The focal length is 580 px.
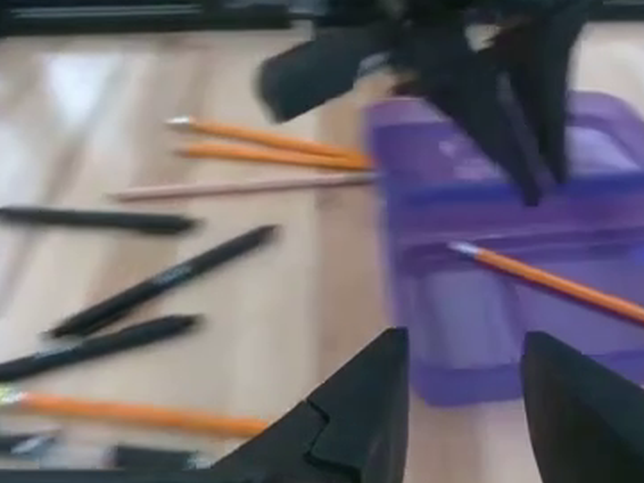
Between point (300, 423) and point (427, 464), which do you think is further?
point (427, 464)

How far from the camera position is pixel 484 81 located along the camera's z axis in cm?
21.7

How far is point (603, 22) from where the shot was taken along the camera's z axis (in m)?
0.606

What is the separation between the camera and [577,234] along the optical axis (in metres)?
0.366

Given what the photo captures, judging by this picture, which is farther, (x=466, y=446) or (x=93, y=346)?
(x=93, y=346)

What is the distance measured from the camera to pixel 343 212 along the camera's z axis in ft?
1.330

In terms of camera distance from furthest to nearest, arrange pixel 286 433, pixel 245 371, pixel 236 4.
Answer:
pixel 236 4, pixel 245 371, pixel 286 433

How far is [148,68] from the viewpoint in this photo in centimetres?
57.7

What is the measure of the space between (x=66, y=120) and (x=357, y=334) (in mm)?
333

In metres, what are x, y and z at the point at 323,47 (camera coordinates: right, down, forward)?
(0.001, -0.069, 0.210)

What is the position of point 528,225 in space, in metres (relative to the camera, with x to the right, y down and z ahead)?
(0.138, -0.011, 0.372)

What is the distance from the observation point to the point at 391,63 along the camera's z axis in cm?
22.7

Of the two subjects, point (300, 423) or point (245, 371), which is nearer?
point (300, 423)

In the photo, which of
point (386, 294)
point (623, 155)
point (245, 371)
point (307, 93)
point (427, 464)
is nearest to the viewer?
point (307, 93)

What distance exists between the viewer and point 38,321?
0.358 m

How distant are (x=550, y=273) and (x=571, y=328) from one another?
0.128 ft

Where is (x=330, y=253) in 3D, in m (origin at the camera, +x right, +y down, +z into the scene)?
(0.007, 0.008, 0.377)

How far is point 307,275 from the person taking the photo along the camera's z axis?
0.365 m

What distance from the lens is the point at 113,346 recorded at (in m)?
0.333

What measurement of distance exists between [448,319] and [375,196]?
0.397 feet

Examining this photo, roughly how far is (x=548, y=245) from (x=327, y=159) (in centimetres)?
17.9

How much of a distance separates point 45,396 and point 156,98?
0.992ft

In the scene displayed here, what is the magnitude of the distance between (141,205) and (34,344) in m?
0.121
